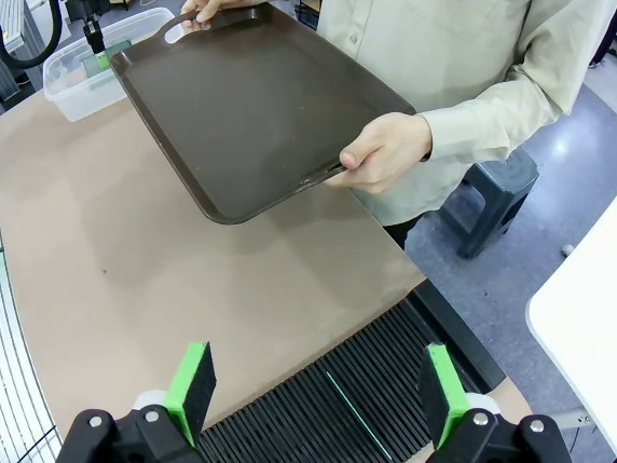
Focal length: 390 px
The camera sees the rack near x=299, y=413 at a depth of 45.3 centimetres.
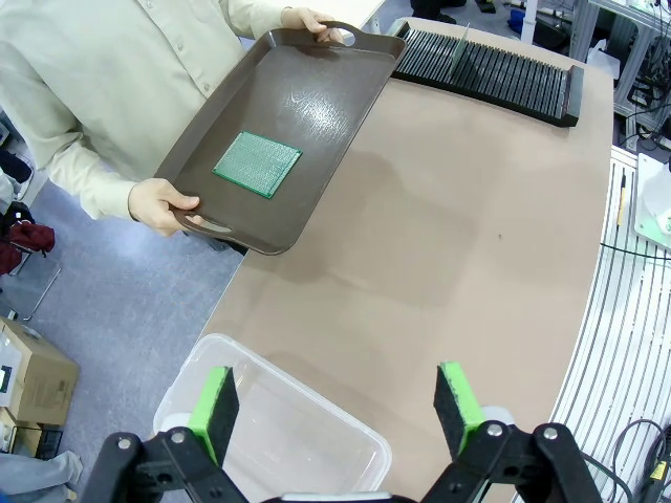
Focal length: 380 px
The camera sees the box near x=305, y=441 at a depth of 54.2 centimetres.
